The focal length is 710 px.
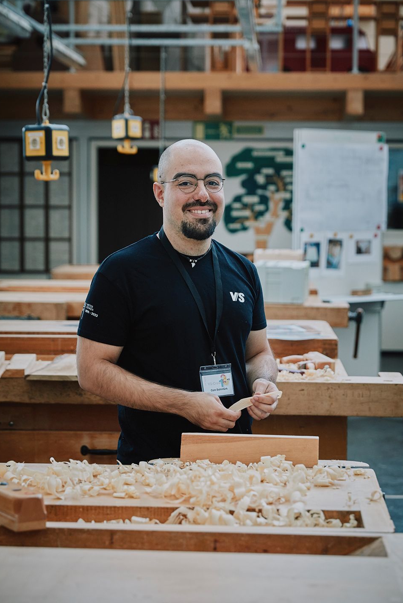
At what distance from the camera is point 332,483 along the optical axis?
1575 millimetres

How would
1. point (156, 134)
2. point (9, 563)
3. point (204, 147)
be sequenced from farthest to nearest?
point (156, 134) > point (204, 147) > point (9, 563)

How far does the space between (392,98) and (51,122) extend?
4296mm

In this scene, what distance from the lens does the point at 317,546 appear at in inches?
49.6

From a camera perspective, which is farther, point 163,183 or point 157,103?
point 157,103

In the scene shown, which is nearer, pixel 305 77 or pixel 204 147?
pixel 204 147

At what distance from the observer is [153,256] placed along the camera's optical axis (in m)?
2.09

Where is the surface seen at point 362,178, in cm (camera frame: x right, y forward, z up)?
(139, 611, 106)

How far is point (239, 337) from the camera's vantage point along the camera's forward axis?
2.17 m

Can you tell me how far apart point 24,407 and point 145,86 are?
5633mm

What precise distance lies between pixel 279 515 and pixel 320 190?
4.83 meters

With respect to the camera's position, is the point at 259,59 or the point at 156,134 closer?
the point at 259,59

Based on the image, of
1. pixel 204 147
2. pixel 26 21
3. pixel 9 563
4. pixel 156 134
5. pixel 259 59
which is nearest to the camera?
pixel 9 563

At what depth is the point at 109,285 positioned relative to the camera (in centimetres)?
201

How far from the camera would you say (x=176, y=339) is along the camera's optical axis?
6.70 feet

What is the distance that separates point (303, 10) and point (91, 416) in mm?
8959

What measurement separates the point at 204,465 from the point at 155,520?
249 millimetres

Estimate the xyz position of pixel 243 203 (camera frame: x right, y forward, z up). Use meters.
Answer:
(0.53, 8.86, 1.23)

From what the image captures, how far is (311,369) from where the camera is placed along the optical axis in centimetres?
298

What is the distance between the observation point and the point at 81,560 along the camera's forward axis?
113 centimetres

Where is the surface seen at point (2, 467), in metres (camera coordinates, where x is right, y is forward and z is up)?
(-0.47, 1.66, -0.39)

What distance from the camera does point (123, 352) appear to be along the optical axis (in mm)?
2091

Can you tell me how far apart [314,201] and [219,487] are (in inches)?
186
